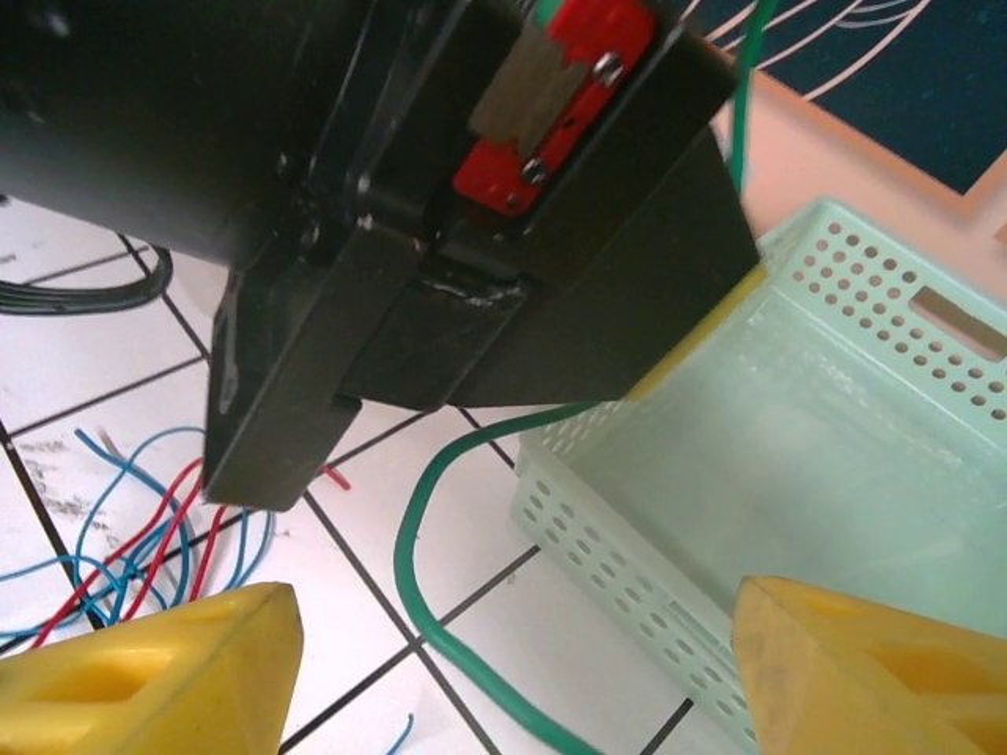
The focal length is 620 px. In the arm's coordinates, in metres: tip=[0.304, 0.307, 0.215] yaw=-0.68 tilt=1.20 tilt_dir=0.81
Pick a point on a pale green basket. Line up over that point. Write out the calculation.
Pale green basket: at (823, 447)
Where the gripper would land: below the image
Offset right in the image ≈ 0.247 m
Offset up in the image ≈ 0.197 m
Image right, in the arm's axes = (cos(yaw), sin(yaw)) = (cos(-0.68), sin(-0.68)) = (0.778, -0.629)
Image up, in the arm's axes = (-sin(yaw), cos(yaw)) = (0.629, 0.778)
Move = offset right × image right + offset up × image up = 0.247 × (0.778, -0.629) + 0.197 × (0.629, 0.778) = (0.316, -0.002) m
New position = tip + move = (0.304, 0.307) + (0.316, -0.002) = (0.620, 0.305) m
Length of the move = √(0.316² + (-0.002)²) = 0.316 m
Lined up before moving (within 0.02 m)? 0.316 ≥ 0.02, so no
